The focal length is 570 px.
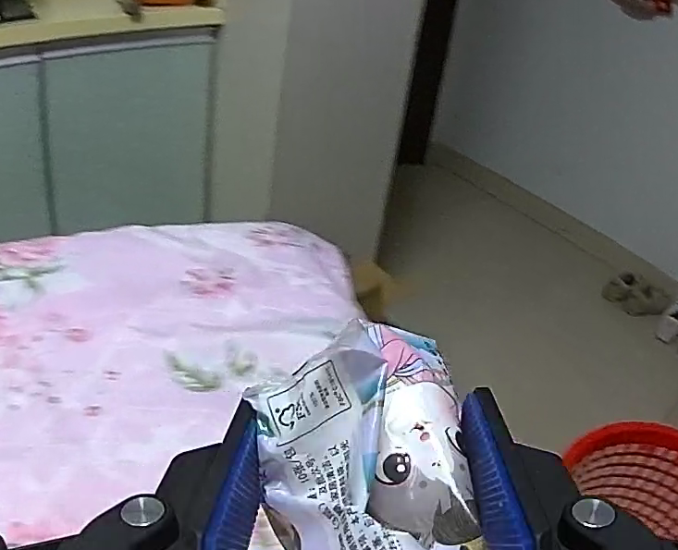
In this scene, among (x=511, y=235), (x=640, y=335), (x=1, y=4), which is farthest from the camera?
(x=511, y=235)

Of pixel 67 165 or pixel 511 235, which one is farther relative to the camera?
pixel 511 235

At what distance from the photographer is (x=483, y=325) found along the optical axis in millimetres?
1605

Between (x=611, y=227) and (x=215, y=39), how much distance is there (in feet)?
5.25

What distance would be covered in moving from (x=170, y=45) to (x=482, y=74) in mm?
1586

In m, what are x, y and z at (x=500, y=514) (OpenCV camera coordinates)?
(0.025, 0.037, 0.080)

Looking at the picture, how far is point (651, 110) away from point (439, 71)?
98.6 cm

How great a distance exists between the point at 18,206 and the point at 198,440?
0.97m

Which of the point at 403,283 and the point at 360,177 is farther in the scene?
the point at 403,283

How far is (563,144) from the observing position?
207.2 cm

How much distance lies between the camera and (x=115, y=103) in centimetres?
107.4

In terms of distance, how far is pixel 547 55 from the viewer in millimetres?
2003

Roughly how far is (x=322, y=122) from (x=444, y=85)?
61.81 inches

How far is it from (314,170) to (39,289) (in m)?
0.80

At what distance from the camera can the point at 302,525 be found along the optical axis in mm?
97

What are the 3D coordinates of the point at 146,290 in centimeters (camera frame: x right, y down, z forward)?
(-14.9, 1.2, 42.6)

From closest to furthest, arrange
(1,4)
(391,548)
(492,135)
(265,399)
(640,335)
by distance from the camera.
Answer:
(391,548) < (265,399) < (1,4) < (640,335) < (492,135)

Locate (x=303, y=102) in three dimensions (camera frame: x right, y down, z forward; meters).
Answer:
(-0.067, -0.324, 1.036)

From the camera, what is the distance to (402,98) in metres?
1.17

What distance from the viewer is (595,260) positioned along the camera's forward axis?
6.628ft

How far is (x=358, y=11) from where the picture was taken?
0.99m

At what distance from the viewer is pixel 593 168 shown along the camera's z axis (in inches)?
78.47

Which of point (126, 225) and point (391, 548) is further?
point (126, 225)
